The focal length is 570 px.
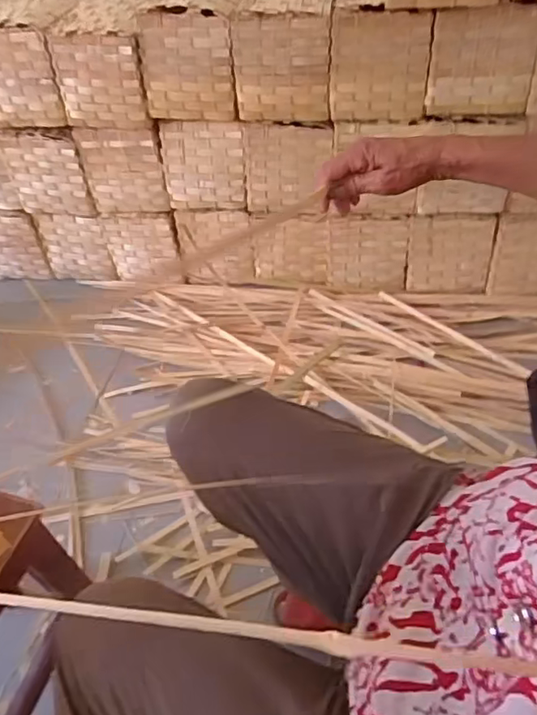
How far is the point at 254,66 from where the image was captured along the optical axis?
1000mm

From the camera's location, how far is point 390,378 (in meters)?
1.17

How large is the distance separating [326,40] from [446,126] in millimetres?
284

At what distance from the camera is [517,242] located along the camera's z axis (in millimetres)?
1201

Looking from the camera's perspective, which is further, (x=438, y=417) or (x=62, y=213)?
(x=62, y=213)

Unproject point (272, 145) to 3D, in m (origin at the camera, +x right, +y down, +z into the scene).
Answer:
(0.009, -0.444, 1.129)

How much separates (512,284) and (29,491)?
43.00 inches

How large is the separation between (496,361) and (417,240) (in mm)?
302

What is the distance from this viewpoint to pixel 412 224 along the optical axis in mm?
1193

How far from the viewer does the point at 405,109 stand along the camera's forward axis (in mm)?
1031

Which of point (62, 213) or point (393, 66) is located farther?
point (62, 213)

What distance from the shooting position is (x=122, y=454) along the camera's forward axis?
1.12 metres

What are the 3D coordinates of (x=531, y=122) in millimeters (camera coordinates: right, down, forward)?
(487, -436, 1005)

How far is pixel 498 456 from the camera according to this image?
3.413 ft

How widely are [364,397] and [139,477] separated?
0.46 m

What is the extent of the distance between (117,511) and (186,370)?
0.32m

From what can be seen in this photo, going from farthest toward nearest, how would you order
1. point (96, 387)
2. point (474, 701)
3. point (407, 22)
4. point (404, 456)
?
point (96, 387)
point (407, 22)
point (404, 456)
point (474, 701)

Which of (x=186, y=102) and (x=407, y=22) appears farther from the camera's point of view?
(x=186, y=102)

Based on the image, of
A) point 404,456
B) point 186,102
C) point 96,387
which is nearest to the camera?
point 404,456

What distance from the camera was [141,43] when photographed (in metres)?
1.00

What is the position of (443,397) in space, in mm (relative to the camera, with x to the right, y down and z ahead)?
(344, 73, 1141)

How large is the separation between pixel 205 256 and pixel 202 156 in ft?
0.85

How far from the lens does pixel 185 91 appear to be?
105.9 cm
